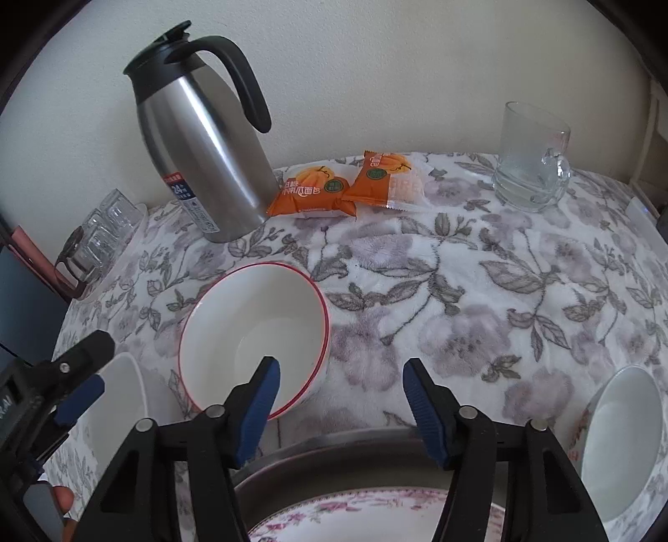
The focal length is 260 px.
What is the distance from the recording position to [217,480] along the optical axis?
0.045 metres

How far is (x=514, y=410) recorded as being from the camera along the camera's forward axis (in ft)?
0.465

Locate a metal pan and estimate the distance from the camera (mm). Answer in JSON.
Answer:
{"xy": [334, 454], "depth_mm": 109}

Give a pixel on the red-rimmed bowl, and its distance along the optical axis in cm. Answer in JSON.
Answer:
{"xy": [255, 333], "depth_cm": 22.0}

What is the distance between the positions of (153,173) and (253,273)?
45.4 cm

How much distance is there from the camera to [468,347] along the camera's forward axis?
17.7cm

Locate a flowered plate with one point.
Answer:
[367,517]

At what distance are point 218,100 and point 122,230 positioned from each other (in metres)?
0.365

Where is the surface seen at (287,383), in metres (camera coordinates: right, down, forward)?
(-0.040, 0.071, 0.193)

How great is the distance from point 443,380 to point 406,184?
18.6 cm

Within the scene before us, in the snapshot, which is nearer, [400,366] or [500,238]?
[400,366]

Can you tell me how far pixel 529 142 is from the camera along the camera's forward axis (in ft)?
0.551

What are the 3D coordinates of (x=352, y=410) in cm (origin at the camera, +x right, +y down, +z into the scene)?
(1.0, 8.4, 17.2)

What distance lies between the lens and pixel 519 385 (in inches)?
5.91

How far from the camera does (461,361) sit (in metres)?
0.173

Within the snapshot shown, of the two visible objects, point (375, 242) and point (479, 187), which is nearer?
point (375, 242)

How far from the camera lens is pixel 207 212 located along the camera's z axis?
26.0cm

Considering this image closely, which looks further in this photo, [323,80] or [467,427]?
[323,80]

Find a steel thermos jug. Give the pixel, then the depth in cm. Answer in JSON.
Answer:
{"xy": [200, 138], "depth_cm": 19.7}

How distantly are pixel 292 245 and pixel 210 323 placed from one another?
124 mm

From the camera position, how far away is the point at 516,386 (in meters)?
0.150

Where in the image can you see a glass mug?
[530, 159]

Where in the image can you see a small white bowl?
[622, 437]
